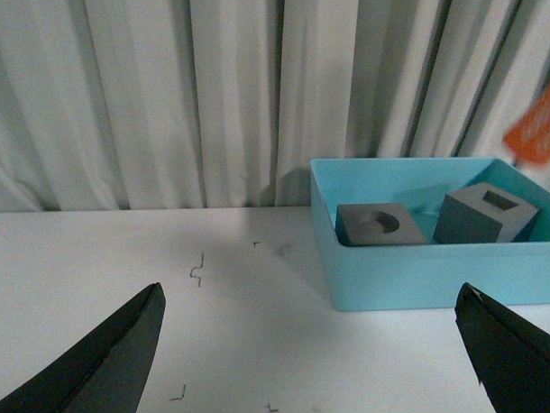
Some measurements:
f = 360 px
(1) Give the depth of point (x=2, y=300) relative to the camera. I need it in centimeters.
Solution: 44.9 cm.
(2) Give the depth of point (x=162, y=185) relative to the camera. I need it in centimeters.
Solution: 60.4 cm.
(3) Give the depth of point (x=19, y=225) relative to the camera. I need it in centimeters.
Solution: 58.9 cm.
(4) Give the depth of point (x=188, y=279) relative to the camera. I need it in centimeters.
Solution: 48.3 cm.
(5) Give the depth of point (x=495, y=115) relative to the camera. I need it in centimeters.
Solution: 56.2 cm.
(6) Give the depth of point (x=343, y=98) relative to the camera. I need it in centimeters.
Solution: 53.9 cm.
